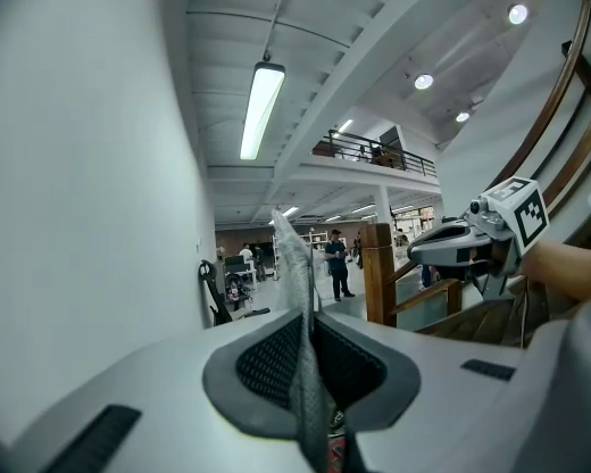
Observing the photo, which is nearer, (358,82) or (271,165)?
(358,82)

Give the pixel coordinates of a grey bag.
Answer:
[294, 273]

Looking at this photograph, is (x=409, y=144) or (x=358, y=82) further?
(x=409, y=144)

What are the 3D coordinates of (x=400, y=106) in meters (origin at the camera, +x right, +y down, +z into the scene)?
(3.137, -3.946, 3.849)

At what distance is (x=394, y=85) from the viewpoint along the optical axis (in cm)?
314.0

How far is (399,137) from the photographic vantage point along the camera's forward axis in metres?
4.627

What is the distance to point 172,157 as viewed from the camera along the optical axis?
33.90 inches

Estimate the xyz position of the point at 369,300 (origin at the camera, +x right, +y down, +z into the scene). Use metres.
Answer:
(0.506, 0.447, 1.079)

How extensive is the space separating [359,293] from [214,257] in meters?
3.009

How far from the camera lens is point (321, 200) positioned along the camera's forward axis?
16.088 feet

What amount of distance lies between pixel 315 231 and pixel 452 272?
227.67 inches

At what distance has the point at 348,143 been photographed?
3701 millimetres

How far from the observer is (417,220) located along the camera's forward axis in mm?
4726

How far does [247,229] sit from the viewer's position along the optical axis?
584.8cm

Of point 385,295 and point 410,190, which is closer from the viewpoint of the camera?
point 385,295

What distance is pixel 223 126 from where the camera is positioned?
1617 mm

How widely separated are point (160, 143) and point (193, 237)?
961 millimetres

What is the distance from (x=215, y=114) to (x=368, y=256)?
188.5 centimetres
